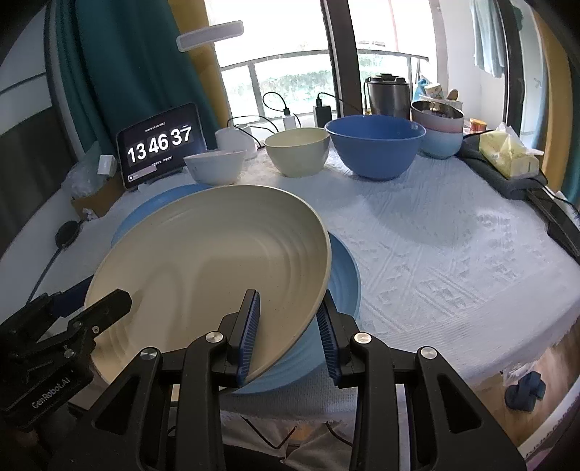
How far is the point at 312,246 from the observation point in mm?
141

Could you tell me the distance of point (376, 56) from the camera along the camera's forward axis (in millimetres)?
1452

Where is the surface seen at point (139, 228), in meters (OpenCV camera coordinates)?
(-0.144, -0.008, 0.184)

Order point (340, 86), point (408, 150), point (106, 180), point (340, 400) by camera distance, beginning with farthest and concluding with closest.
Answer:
point (340, 86) > point (106, 180) > point (408, 150) > point (340, 400)

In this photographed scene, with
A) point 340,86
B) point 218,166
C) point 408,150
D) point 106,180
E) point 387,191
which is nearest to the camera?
point 408,150

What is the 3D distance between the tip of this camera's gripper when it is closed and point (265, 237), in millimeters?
59

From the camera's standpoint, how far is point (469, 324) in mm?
135

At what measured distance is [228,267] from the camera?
16.7cm

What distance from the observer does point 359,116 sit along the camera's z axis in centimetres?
36.1

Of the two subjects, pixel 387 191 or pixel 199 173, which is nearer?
pixel 387 191

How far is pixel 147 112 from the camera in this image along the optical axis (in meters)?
0.47

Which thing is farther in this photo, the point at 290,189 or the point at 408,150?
the point at 290,189

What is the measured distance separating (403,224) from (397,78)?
29.4 centimetres

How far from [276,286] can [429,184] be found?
306 millimetres

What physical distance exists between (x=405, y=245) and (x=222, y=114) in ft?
1.77

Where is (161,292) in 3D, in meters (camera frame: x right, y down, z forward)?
(-0.101, 0.045, 0.156)

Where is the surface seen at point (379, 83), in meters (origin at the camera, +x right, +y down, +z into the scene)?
(0.171, -0.283, 0.314)

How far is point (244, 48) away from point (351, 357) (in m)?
2.21

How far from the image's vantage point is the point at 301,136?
1.340 ft

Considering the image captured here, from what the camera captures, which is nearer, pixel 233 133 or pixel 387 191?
pixel 387 191

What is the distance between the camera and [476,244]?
7.60 inches

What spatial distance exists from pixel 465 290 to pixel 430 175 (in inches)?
9.39

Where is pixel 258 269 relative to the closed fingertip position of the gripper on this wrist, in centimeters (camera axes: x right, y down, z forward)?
(-2.1, -1.3, 2.7)

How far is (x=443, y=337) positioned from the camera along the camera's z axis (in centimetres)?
13.7

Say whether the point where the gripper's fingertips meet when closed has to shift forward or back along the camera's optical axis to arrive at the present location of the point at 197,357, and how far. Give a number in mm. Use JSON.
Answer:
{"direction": "back", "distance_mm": 64}

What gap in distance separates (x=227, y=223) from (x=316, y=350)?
0.13 meters

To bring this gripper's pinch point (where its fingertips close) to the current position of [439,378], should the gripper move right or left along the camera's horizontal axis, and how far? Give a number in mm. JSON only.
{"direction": "right", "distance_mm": 50}
